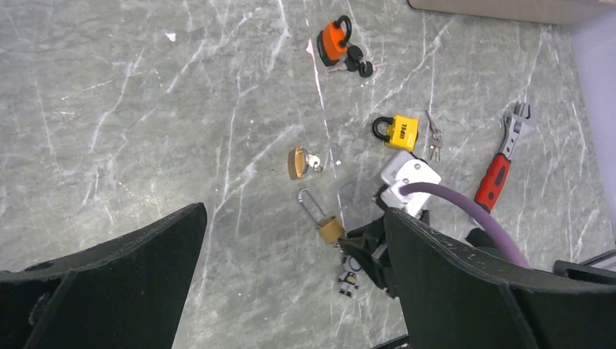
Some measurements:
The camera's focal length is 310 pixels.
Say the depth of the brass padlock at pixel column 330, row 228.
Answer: 40.0 cm
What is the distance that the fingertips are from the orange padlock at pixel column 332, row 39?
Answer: 31.9 cm
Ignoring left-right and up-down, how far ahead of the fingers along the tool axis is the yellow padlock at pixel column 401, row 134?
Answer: 24.4 cm
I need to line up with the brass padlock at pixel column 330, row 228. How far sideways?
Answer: 3.4 cm right
